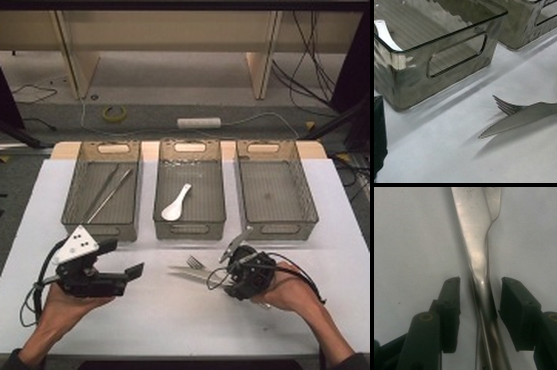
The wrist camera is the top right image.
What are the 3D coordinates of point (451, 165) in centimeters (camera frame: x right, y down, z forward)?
(-1.2, 6.6, 21.9)

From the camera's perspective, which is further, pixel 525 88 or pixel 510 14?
pixel 510 14

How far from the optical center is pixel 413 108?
0.847ft

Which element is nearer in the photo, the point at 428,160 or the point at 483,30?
the point at 428,160

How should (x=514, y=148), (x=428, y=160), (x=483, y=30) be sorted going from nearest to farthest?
1. (x=428, y=160)
2. (x=514, y=148)
3. (x=483, y=30)

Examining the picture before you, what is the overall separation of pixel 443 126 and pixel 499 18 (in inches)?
5.20

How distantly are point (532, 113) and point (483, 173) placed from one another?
0.283 feet

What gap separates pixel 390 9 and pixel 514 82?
0.763 ft

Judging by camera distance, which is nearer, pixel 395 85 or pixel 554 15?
pixel 395 85

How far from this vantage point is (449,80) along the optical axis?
0.914ft

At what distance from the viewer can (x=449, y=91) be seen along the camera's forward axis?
28.6 cm

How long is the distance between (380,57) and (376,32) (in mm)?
141

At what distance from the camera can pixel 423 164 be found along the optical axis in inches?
8.47

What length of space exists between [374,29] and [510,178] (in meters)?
0.271

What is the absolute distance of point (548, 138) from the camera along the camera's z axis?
0.847 ft

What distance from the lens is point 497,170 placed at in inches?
8.78

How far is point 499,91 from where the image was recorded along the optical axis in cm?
29.9

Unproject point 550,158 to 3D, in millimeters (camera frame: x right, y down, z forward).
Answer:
(82, 65, 241)

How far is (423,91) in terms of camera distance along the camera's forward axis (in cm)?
25.3

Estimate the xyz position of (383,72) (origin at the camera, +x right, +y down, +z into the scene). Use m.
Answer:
(-0.077, -0.018, 0.229)

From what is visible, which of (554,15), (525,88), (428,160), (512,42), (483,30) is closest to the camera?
(428,160)

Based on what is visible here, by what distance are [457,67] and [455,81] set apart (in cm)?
2.2

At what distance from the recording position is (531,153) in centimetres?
24.1
